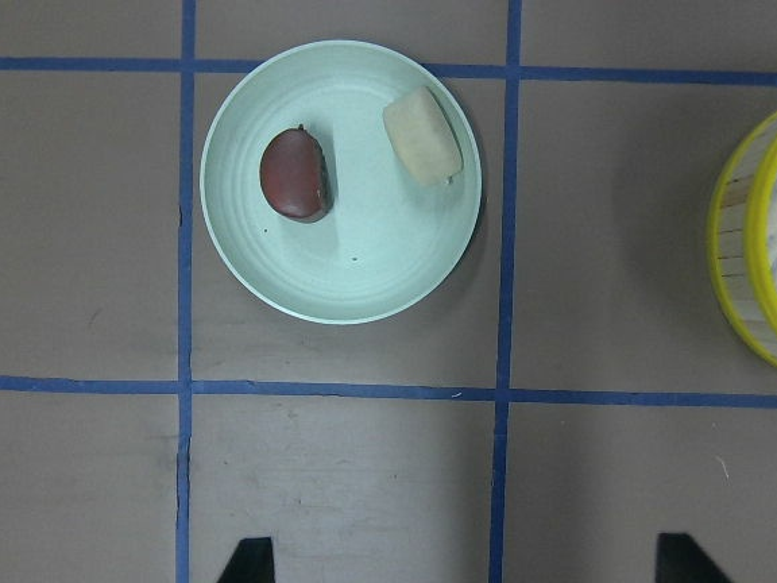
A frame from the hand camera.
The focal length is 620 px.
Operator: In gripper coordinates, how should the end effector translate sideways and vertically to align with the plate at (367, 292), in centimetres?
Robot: 4.6 centimetres to the left; 5.0 centimetres up
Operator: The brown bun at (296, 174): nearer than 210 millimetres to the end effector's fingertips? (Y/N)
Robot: N
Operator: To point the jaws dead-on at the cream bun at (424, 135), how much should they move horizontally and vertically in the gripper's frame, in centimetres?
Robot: 0.4 centimetres to the left; 15.9 centimetres up
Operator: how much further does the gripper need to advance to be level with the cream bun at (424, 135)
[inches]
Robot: 11.1 inches
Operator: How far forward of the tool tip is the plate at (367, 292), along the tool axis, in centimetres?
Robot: 31.3 centimetres
